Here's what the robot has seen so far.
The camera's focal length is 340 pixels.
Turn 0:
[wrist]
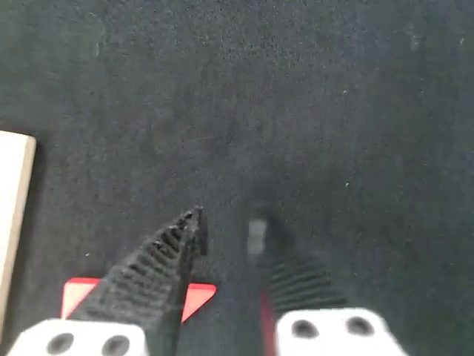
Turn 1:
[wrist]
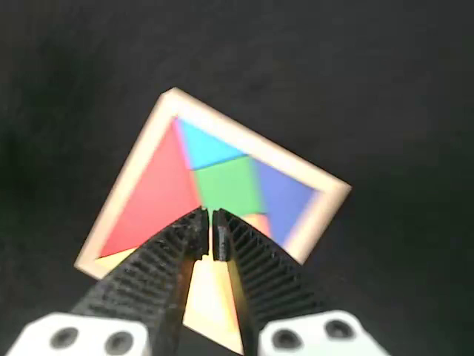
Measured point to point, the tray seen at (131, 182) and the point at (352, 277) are 15.3cm apart.
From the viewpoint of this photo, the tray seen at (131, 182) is 21.1cm away.
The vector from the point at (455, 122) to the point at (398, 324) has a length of 13.2cm.
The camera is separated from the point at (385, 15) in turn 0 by 18.2cm.
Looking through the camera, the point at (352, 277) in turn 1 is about 21.6cm away.
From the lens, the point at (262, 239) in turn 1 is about 11.2cm away.
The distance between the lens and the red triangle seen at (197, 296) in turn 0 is 16.1cm.
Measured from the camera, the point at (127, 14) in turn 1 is 20.8cm away.
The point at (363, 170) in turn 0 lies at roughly 17.6cm from the camera.
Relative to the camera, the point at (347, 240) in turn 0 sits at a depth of 17.3cm.
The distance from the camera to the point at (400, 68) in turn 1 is 20.7cm.
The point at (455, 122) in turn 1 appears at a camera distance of 20.9cm.
